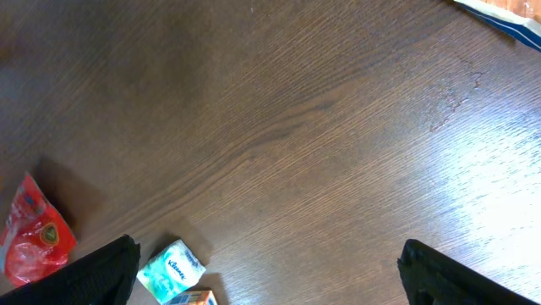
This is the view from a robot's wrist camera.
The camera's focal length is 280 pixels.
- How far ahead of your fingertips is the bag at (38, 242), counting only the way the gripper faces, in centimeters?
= 18.9
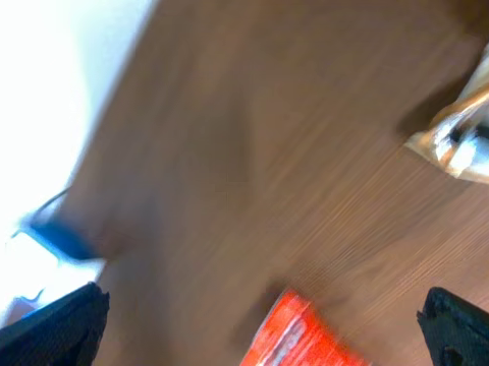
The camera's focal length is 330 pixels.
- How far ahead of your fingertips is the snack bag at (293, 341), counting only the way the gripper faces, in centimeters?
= 15.8
